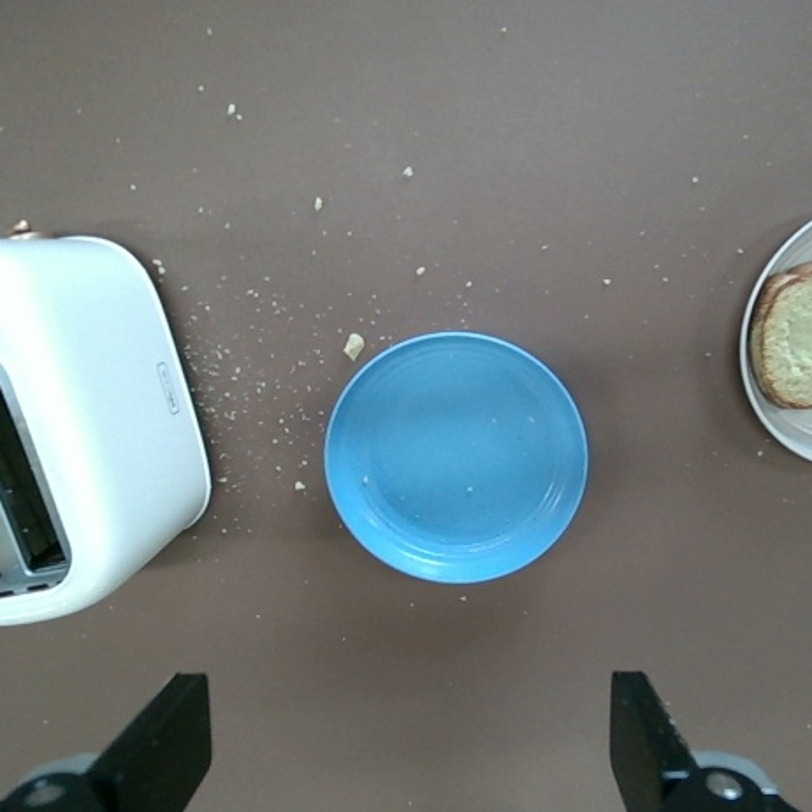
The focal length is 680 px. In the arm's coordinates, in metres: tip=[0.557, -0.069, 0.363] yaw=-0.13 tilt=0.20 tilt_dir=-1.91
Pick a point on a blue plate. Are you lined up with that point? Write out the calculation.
Blue plate: pixel (456, 440)
Where the gripper would land: (461, 376)
Error right in the image ≈ -0.006 m
Error up in the image ≈ -0.050 m
Image right, in the arm's axes = (cos(yaw), sin(yaw)) = (cos(-0.13), sin(-0.13)) = (0.992, -0.130)
Image up, in the arm's axes = (-sin(yaw), cos(yaw)) = (0.130, 0.992)
Move = error right × image right + error up × image up = -0.006 × (0.992, -0.130) + (-0.050) × (0.130, 0.992) = (-0.012, -0.049) m
New position = tip + move = (0.557, -0.069) + (-0.012, -0.049) = (0.545, -0.118) m
Length of the move = √((-0.012)² + (-0.049)²) = 0.050 m
Lined up (within 0.02 m)? 0.050 ≥ 0.02, so no
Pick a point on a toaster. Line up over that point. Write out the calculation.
Toaster: pixel (37, 347)
Where the gripper would land: (461, 376)
Error right in the image ≈ -0.222 m
Error up in the image ≈ 0.051 m
Image right, in the arm's axes = (cos(yaw), sin(yaw)) = (cos(-0.13), sin(-0.13)) = (0.992, -0.130)
Image up, in the arm's axes = (-sin(yaw), cos(yaw)) = (0.130, 0.992)
Move = error right × image right + error up × image up = -0.222 × (0.992, -0.130) + 0.051 × (0.130, 0.992) = (-0.214, 0.079) m
New position = tip + move = (0.557, -0.069) + (-0.214, 0.079) = (0.343, 0.010) m
Length of the move = √((-0.214)² + 0.079²) = 0.228 m
Lined up already (within 0.02 m)? 0.228 ≥ 0.02, so no
